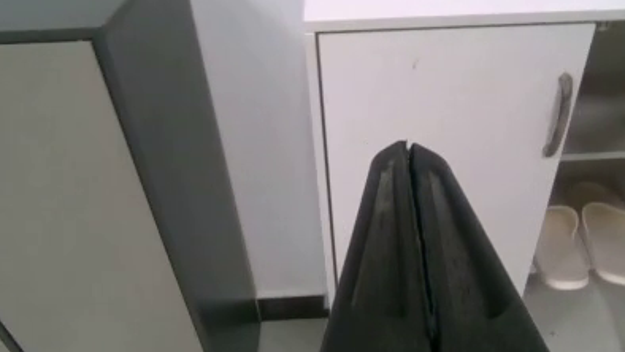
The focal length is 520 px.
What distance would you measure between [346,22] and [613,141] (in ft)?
1.27

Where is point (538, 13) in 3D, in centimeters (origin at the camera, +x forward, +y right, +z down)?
(39.5, 17.5, -12.7)

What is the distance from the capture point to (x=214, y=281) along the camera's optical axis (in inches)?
28.60

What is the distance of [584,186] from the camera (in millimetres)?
795

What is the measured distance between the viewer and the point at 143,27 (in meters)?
0.51

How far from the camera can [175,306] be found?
630 mm

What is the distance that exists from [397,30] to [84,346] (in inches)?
21.98

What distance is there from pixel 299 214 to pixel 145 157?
421mm

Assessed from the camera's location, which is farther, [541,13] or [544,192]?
[544,192]

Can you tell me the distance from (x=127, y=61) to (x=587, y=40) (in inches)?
15.16

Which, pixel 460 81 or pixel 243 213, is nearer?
pixel 460 81

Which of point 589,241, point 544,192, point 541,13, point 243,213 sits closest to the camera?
point 541,13

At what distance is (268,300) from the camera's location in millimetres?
1028

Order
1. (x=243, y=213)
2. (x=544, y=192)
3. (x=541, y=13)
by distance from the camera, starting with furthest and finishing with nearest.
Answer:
(x=243, y=213) > (x=544, y=192) > (x=541, y=13)

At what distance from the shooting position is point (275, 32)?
2.275ft

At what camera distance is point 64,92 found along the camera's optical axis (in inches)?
17.67

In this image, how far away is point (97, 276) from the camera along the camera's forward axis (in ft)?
1.96

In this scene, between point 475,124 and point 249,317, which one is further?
point 249,317

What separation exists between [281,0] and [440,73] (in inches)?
12.16

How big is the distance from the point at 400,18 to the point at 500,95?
0.12m

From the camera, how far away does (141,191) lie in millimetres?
513

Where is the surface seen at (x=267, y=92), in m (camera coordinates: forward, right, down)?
(0.749, -0.063, -0.117)

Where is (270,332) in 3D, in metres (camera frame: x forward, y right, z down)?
(1.038, -0.081, 0.305)
